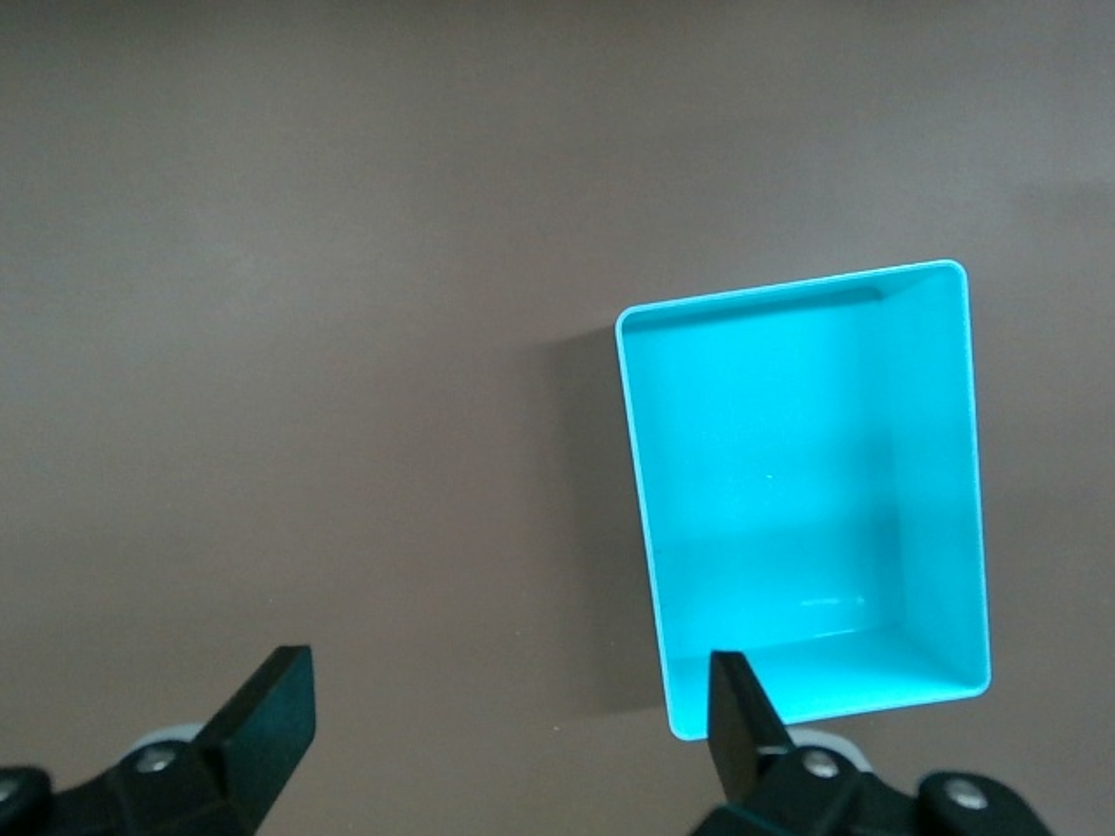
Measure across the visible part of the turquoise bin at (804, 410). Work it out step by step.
Actual span ≈ 25.1 cm
Opposite edges: (643, 523), (978, 478)
Apparent span = √((978 - 643)² + (523 - 478)²) = 338 px
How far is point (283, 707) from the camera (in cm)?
13.4
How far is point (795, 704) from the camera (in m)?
0.50
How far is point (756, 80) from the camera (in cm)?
52.9
